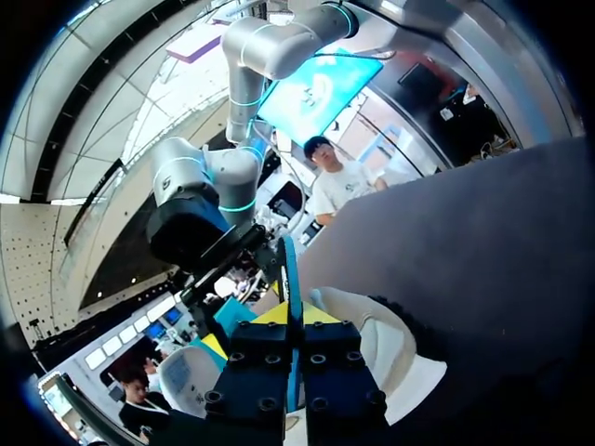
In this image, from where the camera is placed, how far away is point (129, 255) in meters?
5.13

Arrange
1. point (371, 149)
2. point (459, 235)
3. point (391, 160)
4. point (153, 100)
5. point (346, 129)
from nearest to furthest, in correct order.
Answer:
1. point (459, 235)
2. point (391, 160)
3. point (371, 149)
4. point (346, 129)
5. point (153, 100)

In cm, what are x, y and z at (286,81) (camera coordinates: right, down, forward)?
(-7.8, -124.7, 133.9)

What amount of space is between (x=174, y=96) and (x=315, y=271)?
6.63 meters

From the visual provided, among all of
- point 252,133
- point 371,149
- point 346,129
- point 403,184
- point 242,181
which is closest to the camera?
point 242,181

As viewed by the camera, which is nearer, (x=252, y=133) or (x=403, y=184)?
(x=403, y=184)

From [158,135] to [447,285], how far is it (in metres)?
7.23

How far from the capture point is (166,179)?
0.23m

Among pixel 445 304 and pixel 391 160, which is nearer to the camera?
pixel 445 304

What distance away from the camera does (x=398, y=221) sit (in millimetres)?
360

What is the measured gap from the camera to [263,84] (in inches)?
16.80

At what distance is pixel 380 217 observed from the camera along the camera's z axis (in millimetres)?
458

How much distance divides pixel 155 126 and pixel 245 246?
7052mm

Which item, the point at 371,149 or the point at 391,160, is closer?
the point at 391,160

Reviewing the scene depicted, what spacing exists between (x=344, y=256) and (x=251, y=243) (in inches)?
13.19

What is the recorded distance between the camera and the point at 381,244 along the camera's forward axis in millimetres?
359

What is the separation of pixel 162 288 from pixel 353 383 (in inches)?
330.03

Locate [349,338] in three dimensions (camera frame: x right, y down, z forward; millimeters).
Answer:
(22, 46, 69)

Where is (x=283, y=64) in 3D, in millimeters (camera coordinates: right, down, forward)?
(-24, -307, 276)

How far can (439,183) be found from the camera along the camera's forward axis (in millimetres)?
298

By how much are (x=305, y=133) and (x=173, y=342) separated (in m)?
6.54

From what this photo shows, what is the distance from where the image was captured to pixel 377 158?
267.5cm

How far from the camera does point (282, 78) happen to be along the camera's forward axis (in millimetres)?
323
